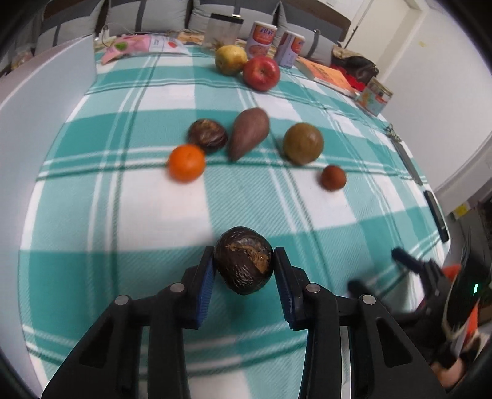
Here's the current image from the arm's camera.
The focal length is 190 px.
[request] Do you know how wide the dark wrinkled fruit seen at column 243, row 255 is? Reply in plain English.
[reply] The breadth of the dark wrinkled fruit seen at column 243, row 255 is about 3.5 centimeters.
[request] Measure the straight-line distance from the reddish fruit seen at column 260, row 71 to the dark wrinkled fruit seen at column 243, row 255. Reply in plain English.
[reply] The distance separating the reddish fruit seen at column 260, row 71 and the dark wrinkled fruit seen at column 243, row 255 is roughly 30.3 centimeters.
[request] Which one's nearer, the dark wrinkled fruit seen at column 243, row 255 or the reddish fruit seen at column 260, row 71? Reply in plain English.
[reply] The nearer to the camera, of the dark wrinkled fruit seen at column 243, row 255 and the reddish fruit seen at column 260, row 71, is the dark wrinkled fruit.
